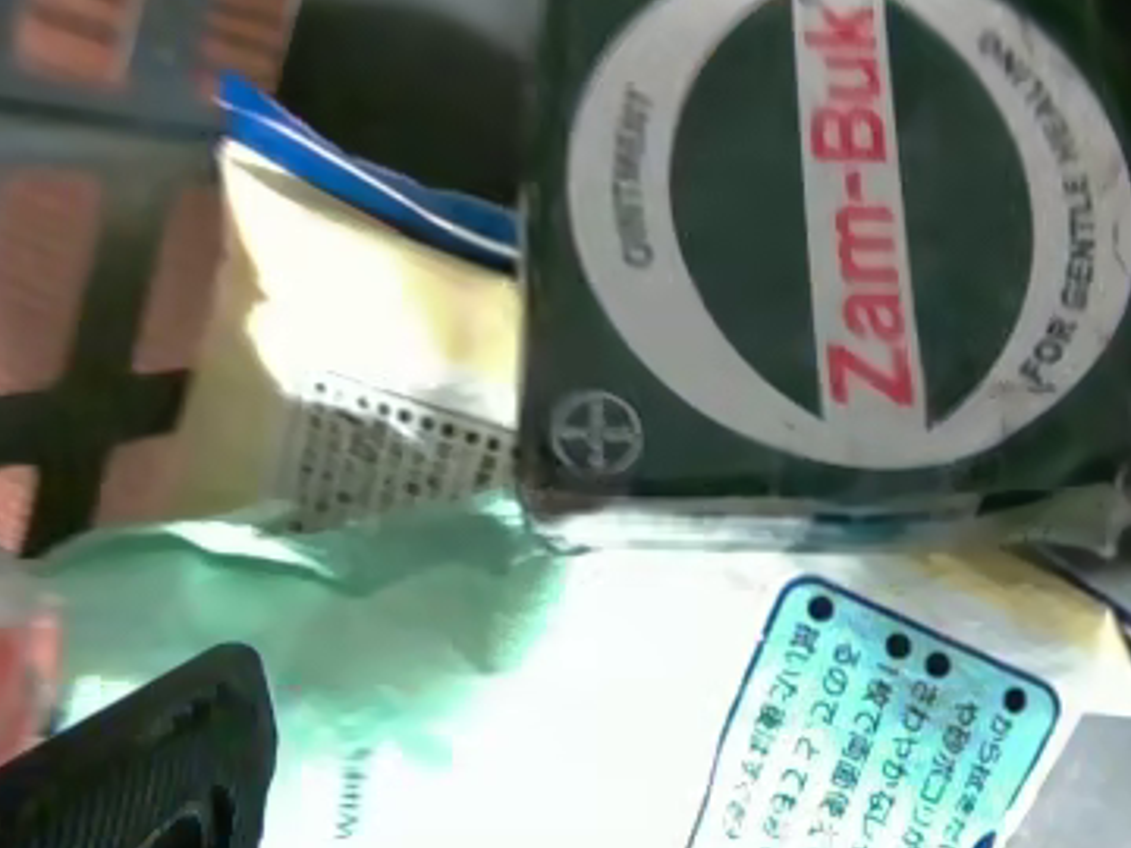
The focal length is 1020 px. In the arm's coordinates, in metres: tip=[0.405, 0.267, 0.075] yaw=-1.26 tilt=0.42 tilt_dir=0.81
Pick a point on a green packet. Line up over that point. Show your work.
Green packet: pixel (846, 749)
Spot straight below the gripper: (738, 631)
Offset right in the image ≈ 0.012 m
Offset up in the image ≈ -0.014 m
Image right, in the arm's axes = (cos(yaw), sin(yaw)) = (cos(-1.26), sin(-1.26)) = (0.306, -0.952)
Image up, in the arm's axes = (-sin(yaw), cos(yaw)) = (0.952, 0.306)
Move = offset right × image right + offset up × image up = 0.012 × (0.306, -0.952) + (-0.014) × (0.952, 0.306) = (-0.010, -0.016) m
Goal = tip + move = (0.405, 0.267) + (-0.010, -0.016) = (0.395, 0.251) m
Distance to move = √((-0.010)² + (-0.016)²) = 0.019 m
Already lined up (within 0.02 m)? 0.019 < 0.02, so yes
